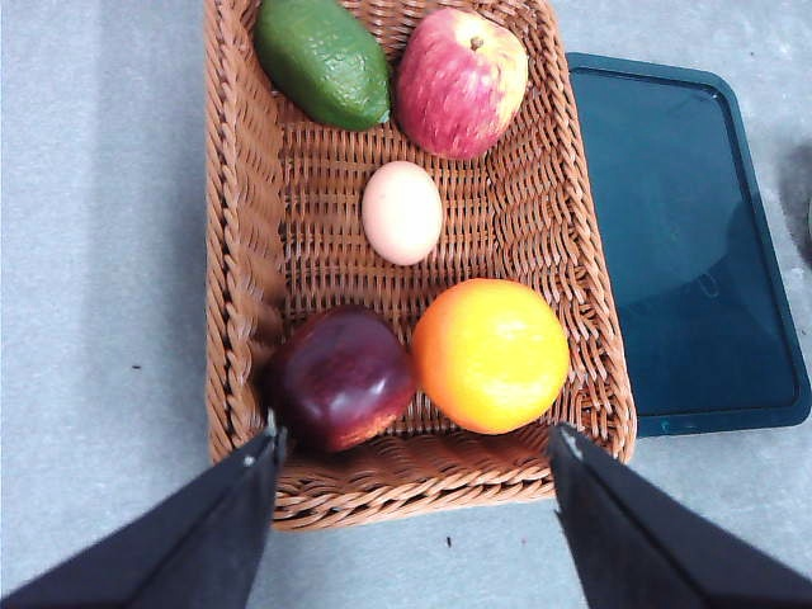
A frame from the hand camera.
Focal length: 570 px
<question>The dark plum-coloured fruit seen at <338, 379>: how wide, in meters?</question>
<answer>Around 0.062 m, I'd say.</answer>
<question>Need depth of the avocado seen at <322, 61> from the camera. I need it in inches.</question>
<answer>The depth is 11.6 in.</answer>
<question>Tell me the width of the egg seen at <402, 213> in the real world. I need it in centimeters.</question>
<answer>It's about 4.3 cm across.</answer>
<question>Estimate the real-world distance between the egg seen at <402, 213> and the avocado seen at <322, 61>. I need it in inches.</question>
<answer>That's roughly 3.4 in.</answer>
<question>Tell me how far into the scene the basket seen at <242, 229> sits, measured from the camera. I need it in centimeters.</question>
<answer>The basket seen at <242, 229> sits about 25.9 cm away.</answer>
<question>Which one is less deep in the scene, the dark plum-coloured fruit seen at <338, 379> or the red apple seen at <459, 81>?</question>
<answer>The dark plum-coloured fruit is closer to the camera.</answer>
